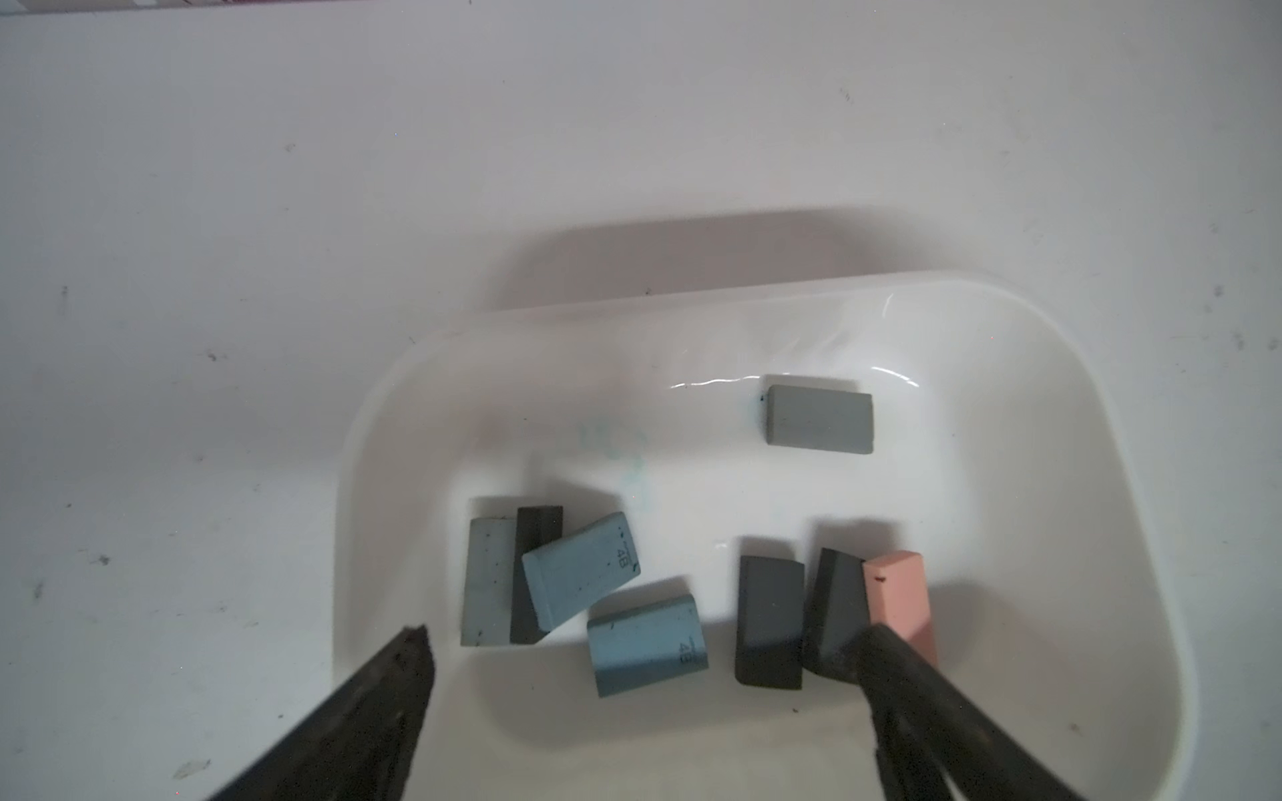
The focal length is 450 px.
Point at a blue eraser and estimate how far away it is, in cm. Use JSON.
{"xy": [648, 646], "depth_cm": 17.4}
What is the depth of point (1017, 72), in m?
0.25
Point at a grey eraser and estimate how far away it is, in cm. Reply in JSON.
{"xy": [812, 418], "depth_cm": 19.5}
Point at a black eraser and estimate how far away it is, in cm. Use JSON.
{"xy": [772, 579], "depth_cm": 18.2}
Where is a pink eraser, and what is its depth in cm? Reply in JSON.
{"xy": [897, 571], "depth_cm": 17.6}
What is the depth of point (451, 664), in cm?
18.0
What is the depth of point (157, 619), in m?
0.18
